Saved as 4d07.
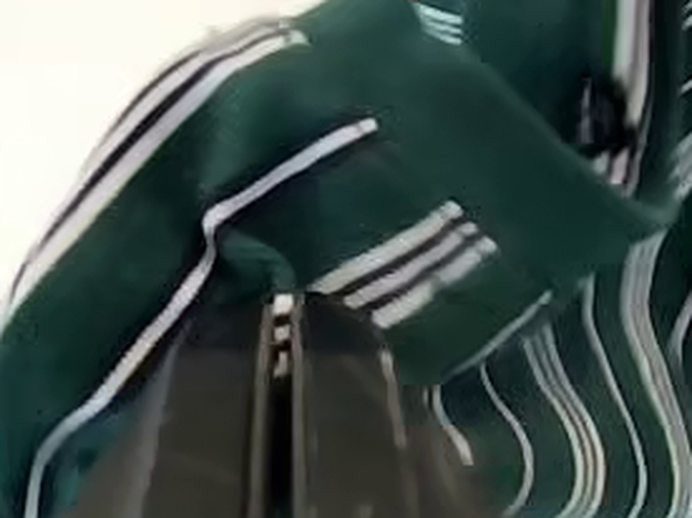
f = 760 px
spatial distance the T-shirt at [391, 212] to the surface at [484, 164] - 15 millimetres
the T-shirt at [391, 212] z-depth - 106 millimetres
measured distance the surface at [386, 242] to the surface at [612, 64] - 65 millimetres
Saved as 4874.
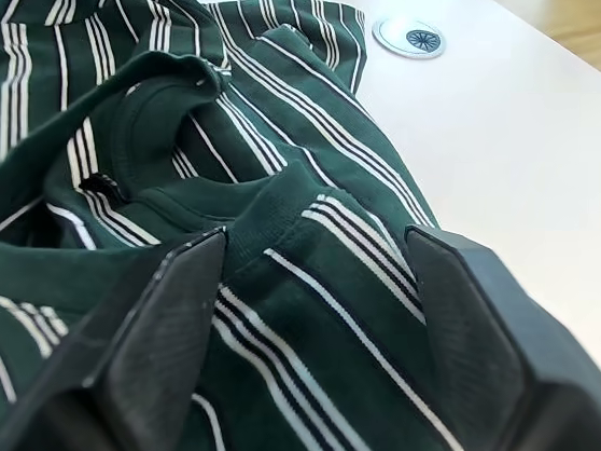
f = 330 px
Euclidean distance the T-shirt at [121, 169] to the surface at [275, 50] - 125 millimetres
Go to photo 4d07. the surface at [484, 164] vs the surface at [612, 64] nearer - The surface at [484, 164]
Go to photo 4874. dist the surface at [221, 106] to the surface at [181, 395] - 116 millimetres
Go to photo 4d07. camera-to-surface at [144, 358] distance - 96 millimetres
